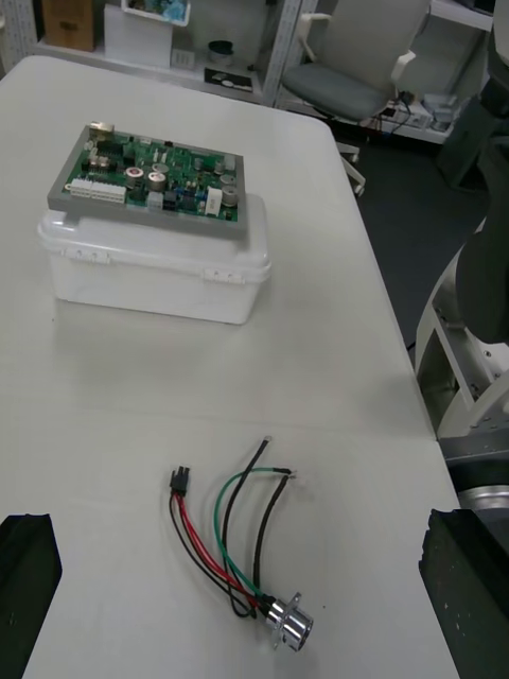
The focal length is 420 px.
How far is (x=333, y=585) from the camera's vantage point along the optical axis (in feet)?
1.194

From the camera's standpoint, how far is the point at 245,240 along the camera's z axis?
46.7 cm

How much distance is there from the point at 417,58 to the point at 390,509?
3026 millimetres

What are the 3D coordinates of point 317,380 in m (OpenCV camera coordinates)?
(0.082, 0.053, 0.515)

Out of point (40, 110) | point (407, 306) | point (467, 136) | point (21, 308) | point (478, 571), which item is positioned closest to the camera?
point (478, 571)

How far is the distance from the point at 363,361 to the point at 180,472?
0.286 metres

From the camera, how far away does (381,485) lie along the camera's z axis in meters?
0.440

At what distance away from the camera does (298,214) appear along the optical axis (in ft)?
2.486

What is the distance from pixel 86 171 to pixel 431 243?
212.6 centimetres

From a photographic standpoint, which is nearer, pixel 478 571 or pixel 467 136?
pixel 478 571

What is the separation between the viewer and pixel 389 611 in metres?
0.361

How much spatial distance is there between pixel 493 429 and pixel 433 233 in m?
2.115

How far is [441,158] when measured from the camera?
8.766ft

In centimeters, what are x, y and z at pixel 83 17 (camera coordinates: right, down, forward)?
(-86.0, -164.6, 211.1)

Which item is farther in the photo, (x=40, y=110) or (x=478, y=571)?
(x=40, y=110)

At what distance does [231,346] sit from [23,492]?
10.52 inches

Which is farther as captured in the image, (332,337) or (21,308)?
(332,337)

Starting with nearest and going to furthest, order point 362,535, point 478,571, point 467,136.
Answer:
point 478,571 → point 362,535 → point 467,136

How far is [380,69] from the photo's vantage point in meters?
1.936

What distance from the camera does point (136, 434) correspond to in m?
0.415

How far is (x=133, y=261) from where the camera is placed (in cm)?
43.6

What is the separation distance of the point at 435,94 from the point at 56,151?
2867 mm

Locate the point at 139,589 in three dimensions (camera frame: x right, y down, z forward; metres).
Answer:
(-0.089, 0.201, 0.329)
